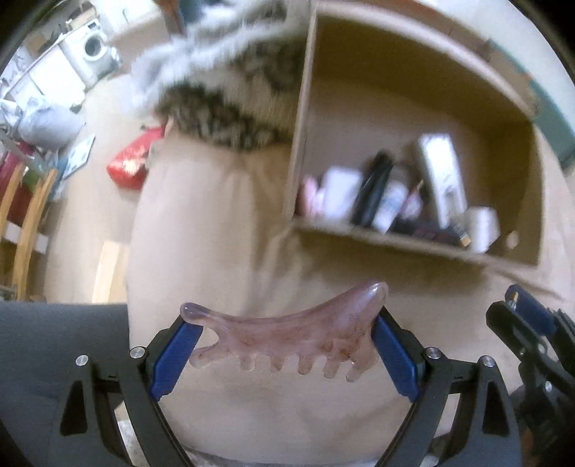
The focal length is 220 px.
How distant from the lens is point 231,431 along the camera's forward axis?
0.505ft

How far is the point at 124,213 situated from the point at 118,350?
769mm

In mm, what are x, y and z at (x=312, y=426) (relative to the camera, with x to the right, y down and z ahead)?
(26, 174, 158)

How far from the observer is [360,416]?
0.16 metres

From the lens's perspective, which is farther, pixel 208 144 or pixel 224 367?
pixel 208 144

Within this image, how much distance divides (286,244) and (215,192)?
9.5 centimetres

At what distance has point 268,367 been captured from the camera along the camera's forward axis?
6.87 inches

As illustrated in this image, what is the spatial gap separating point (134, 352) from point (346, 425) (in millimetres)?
204

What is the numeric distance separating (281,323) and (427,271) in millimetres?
187

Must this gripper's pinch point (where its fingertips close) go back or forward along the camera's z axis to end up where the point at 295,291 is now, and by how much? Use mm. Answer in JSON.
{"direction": "forward", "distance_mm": 63}

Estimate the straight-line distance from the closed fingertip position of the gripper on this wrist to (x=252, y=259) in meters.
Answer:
0.08

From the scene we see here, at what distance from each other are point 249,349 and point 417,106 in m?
0.31

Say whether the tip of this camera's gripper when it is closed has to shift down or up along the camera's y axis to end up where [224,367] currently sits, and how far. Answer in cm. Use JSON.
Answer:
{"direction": "down", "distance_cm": 7.7}

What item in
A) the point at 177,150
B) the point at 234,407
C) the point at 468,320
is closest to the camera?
the point at 234,407

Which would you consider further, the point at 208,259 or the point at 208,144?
the point at 208,144

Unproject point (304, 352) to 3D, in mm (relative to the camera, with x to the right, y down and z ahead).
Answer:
(9, 52, 98)

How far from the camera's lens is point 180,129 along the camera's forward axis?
243mm

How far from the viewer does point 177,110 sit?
0.22 m

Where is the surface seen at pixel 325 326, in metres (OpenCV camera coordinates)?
(0.018, 0.038, 0.095)

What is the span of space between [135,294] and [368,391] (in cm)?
25.6

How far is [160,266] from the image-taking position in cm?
20.0

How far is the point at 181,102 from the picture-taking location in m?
0.21

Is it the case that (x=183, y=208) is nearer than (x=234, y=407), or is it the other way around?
(x=234, y=407)

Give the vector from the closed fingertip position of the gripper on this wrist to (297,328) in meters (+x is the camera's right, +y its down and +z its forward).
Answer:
(0.006, 0.003, -0.036)

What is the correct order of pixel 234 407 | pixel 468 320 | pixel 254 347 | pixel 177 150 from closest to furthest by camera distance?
pixel 254 347
pixel 234 407
pixel 468 320
pixel 177 150

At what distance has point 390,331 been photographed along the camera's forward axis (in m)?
0.08

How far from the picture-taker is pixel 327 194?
0.20 meters
